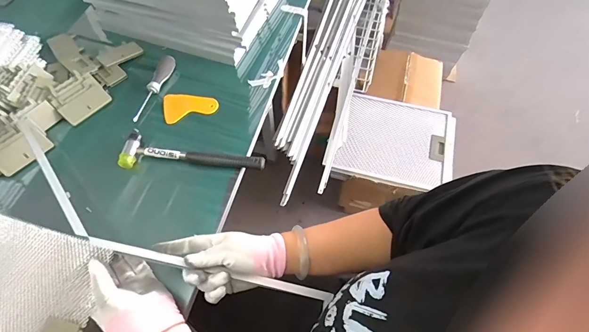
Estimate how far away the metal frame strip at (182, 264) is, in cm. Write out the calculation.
Edge pixels: (89, 241), (331, 297)
Actual span ≈ 33.5 cm
Apparent span = √((331 − 89)² + (297 − 241)²) = 248 px
Focal length ≈ 330 px
Distance from the camera = focal length × actual span / apparent span = 330 × 33.5 / 248 = 44.6 cm
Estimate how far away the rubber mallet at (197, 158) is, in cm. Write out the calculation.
Edge pixels: (118, 158), (265, 159)
Actual span ≈ 25.4 cm
Apparent span = √((265 − 118)² + (159 − 158)²) = 147 px
Distance from the camera = focal length × actual span / apparent span = 330 × 25.4 / 147 = 57.0 cm
